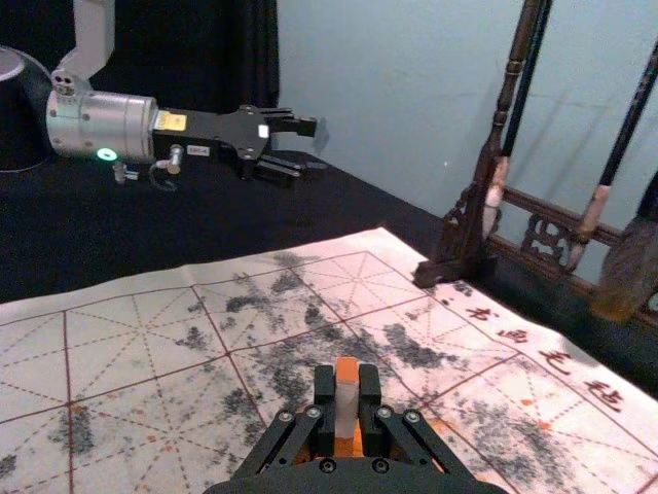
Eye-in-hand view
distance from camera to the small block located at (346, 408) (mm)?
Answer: around 145 mm
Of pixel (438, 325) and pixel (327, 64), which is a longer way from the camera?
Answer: pixel (327, 64)
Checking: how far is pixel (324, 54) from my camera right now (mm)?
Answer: around 766 mm
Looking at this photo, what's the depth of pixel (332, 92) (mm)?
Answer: around 761 mm
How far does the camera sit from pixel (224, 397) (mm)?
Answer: around 256 mm
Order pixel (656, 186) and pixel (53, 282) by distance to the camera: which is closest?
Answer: pixel (656, 186)
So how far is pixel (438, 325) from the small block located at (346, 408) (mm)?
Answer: around 216 mm
